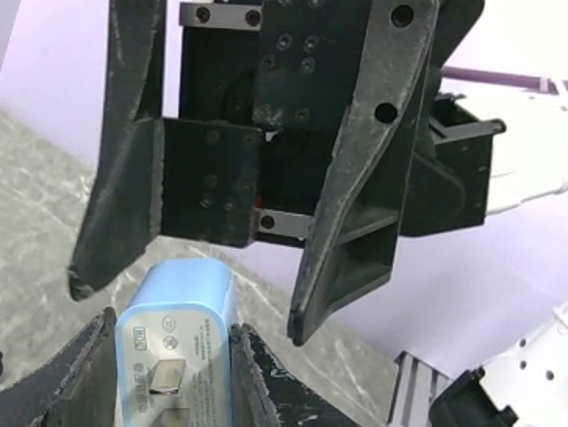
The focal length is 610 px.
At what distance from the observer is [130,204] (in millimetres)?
206

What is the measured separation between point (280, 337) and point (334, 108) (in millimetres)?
521

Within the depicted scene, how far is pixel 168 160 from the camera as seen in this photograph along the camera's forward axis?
23.8 cm

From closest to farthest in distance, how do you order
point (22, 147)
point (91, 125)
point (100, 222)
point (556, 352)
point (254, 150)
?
point (100, 222) → point (254, 150) → point (556, 352) → point (22, 147) → point (91, 125)

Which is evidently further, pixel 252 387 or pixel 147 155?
pixel 147 155

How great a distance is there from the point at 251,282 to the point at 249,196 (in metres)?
0.565

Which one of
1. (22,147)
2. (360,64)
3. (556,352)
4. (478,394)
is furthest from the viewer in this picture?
(22,147)

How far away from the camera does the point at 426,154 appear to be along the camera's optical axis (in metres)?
0.296

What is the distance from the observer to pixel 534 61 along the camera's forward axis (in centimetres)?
68.2

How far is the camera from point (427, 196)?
1.025ft

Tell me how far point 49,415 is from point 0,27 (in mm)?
890

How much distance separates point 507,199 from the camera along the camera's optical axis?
0.357 m

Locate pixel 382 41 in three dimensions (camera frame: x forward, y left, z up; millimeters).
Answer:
(210, -31, 56)

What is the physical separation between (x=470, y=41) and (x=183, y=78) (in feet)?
1.689

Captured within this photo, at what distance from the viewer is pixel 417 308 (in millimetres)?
821

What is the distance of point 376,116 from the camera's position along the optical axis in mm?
209

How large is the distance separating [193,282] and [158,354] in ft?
0.123

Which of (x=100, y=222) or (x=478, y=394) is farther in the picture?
(x=478, y=394)

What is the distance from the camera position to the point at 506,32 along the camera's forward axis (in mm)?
682

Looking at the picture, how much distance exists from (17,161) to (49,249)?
192mm

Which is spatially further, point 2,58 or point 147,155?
point 2,58

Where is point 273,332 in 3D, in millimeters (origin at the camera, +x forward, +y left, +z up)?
(719, 14, -140)

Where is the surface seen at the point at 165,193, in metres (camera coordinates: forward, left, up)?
(0.242, 0.048, 0.008)
